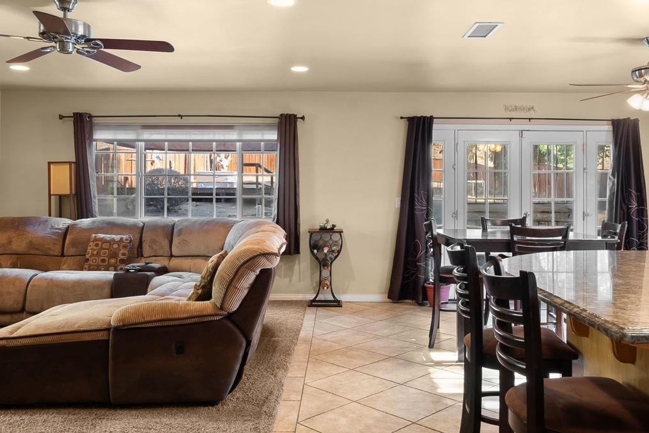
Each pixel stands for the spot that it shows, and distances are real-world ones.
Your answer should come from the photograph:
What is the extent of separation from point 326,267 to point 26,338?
3610 mm

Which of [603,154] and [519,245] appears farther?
[603,154]

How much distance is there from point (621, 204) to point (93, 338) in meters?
5.61

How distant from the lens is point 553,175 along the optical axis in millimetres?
6831

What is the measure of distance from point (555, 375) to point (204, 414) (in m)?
1.83

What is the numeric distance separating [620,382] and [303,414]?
179cm

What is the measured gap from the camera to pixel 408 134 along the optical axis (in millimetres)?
6633

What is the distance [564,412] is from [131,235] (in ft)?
17.0

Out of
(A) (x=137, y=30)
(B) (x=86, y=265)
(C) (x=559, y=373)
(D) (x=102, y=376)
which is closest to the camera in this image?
(C) (x=559, y=373)

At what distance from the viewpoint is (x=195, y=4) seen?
370 cm

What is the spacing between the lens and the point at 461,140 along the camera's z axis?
683 cm

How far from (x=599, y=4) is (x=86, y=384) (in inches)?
145

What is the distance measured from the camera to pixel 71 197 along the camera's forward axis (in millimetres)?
6709

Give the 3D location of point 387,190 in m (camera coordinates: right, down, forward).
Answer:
(0.71, -0.30, 6.77)

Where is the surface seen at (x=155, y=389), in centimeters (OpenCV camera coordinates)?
(-92, 94, 340)

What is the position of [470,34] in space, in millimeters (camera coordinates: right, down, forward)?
(1055, -1316, 4289)

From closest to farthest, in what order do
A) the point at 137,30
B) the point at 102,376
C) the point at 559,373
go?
the point at 559,373
the point at 102,376
the point at 137,30

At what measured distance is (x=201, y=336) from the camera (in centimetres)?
338

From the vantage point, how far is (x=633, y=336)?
1.37 metres

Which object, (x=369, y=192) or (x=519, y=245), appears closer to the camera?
(x=519, y=245)

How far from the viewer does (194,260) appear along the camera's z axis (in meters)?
6.10

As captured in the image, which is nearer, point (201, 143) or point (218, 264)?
point (218, 264)

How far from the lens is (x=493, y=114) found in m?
6.75
